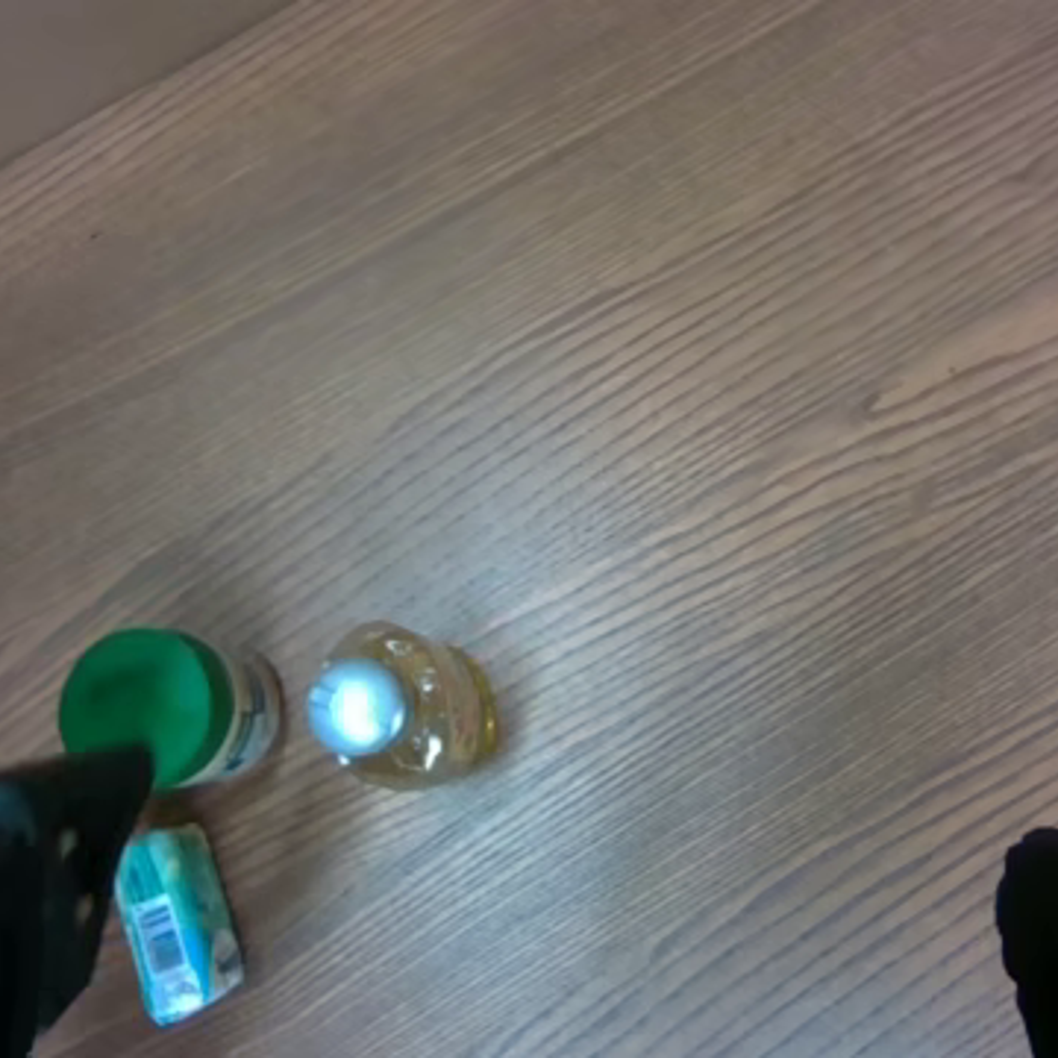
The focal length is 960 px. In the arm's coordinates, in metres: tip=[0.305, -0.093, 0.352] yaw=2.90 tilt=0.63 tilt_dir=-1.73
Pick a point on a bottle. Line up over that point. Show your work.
Bottle: at (401, 706)
Spot straight below the gripper: (599, 753)
Offset right in the picture: about -0.076 m
Offset up in the picture: about 0.019 m
Picture right, in the arm's axes = (cos(yaw), sin(yaw)) = (cos(2.90), sin(2.90)) = (-0.971, 0.239)
Picture up, in the arm's axes = (-sin(yaw), cos(yaw)) = (-0.239, -0.971)
Move = offset right * picture right + offset up * picture up = -0.076 * (-0.971, 0.239) + 0.019 * (-0.239, -0.971) = (0.069, -0.037) m
New position = tip + move = (0.305, -0.093) + (0.069, -0.037) = (0.374, -0.130) m
Distance to move = sqrt(0.069^2 + (-0.037)^2) = 0.078 m
Lined up before moving (within 0.02 m)? 0.078 >= 0.02, so no
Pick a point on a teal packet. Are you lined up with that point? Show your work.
Teal packet: at (174, 909)
Spot straight below the gripper: (599, 753)
Offset right in the picture: about -0.180 m
Offset up in the picture: about -0.065 m
Picture right, in the arm's axes = (cos(yaw), sin(yaw)) = (cos(2.90), sin(2.90)) = (-0.971, 0.239)
Picture up, in the arm's axes = (-sin(yaw), cos(yaw)) = (-0.239, -0.971)
Move = offset right * picture right + offset up * picture up = -0.180 * (-0.971, 0.239) + (-0.065) * (-0.239, -0.971) = (0.190, 0.020) m
New position = tip + move = (0.305, -0.093) + (0.190, 0.020) = (0.495, -0.073) m
Distance to move = sqrt(0.190^2 + 0.020^2) = 0.191 m
Lined up (within 0.02 m)? 0.191 >= 0.02, so no
